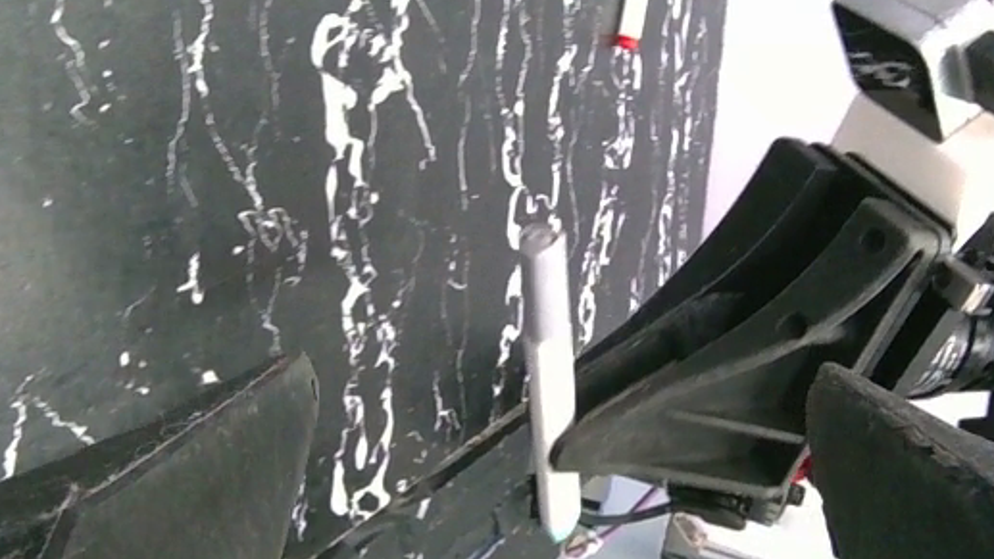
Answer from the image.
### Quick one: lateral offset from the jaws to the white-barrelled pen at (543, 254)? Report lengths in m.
Roughly 0.004 m to the left for the white-barrelled pen at (543, 254).

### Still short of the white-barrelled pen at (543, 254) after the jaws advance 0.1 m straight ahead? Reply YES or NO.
NO.

